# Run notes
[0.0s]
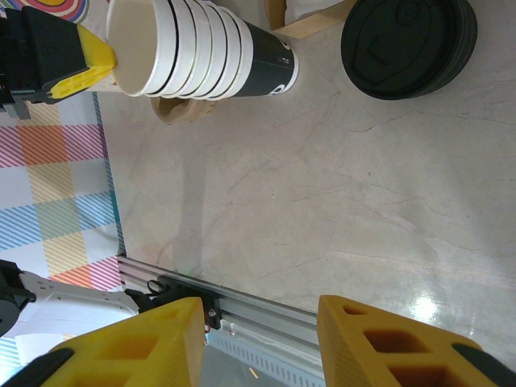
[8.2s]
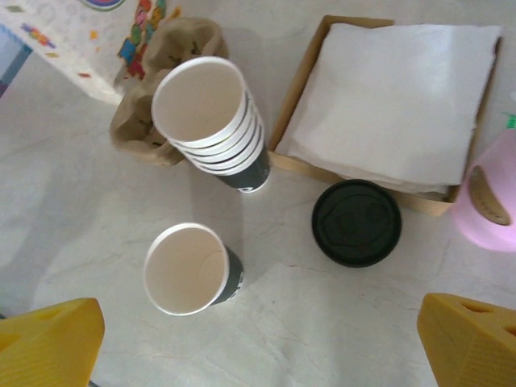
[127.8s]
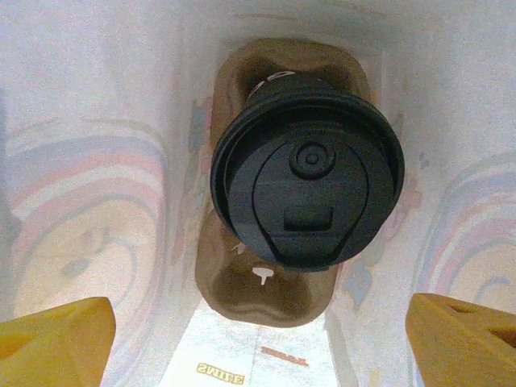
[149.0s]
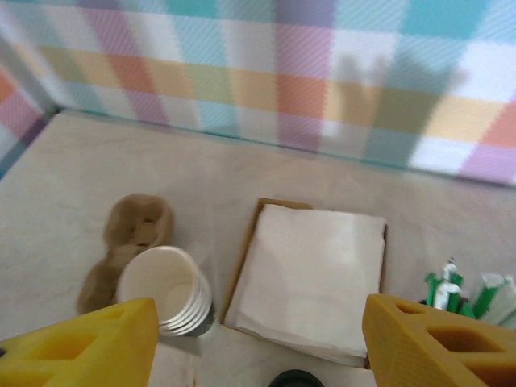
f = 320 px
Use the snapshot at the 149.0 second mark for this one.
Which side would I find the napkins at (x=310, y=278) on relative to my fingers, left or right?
right
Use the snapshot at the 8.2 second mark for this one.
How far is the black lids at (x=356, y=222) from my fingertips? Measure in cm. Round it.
24
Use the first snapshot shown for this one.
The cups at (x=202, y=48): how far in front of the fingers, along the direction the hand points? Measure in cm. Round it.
21
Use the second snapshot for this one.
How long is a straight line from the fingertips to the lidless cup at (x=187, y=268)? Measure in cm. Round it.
31
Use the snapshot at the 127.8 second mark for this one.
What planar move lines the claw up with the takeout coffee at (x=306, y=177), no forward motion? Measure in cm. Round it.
right by 2; up by 2
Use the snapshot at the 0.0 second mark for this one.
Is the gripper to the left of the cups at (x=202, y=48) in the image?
Nope
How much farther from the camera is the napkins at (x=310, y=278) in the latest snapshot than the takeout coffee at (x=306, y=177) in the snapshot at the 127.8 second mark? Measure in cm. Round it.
35
